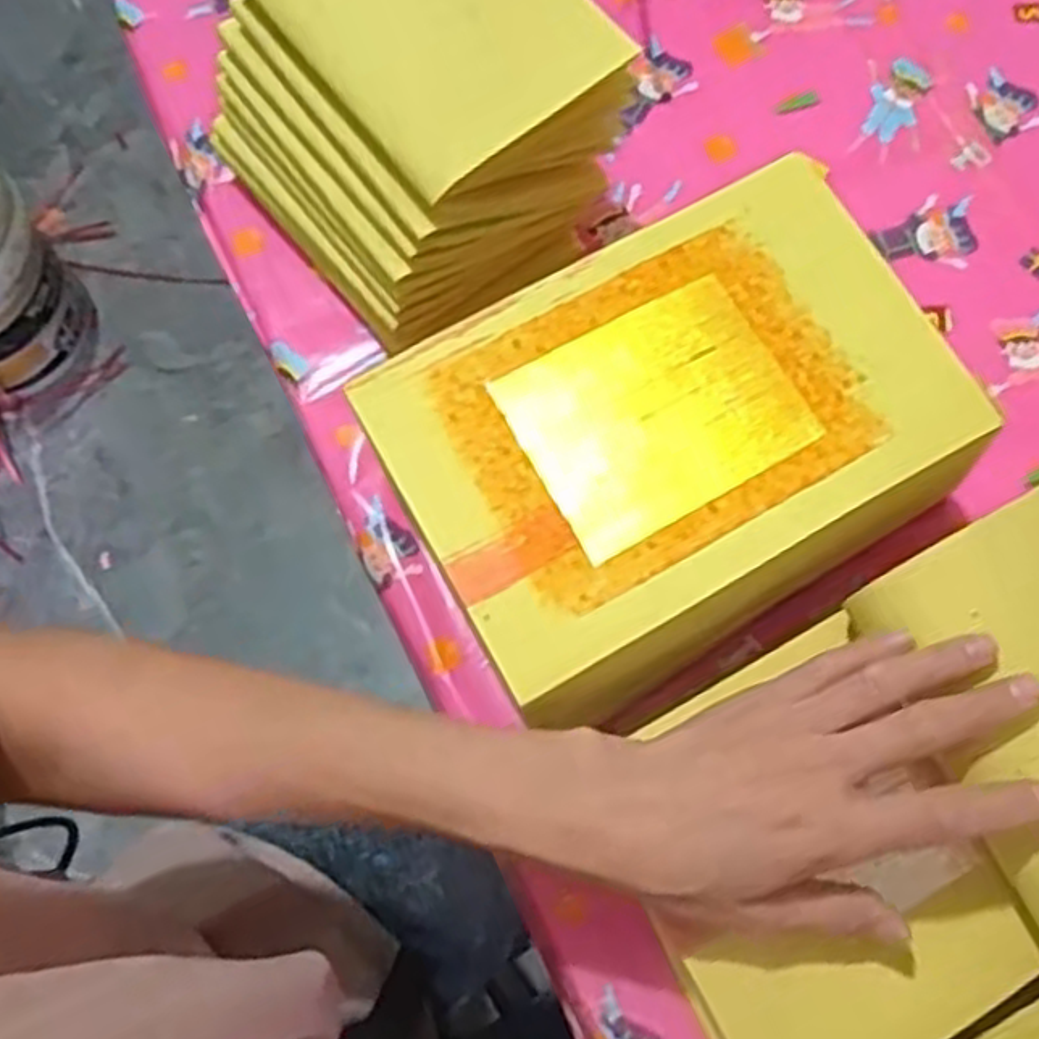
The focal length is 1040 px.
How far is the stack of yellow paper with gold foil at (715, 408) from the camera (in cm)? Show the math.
Edge pixels: (448, 580), (921, 308)
Actual size ≈ 24.6 cm
Size in the image = √((921 − 448)² + (580 − 308)²) = 546 px
Distance from the camera = focal length × actual size / size in the image = 1040 × 24.6 / 546 = 46.9 cm
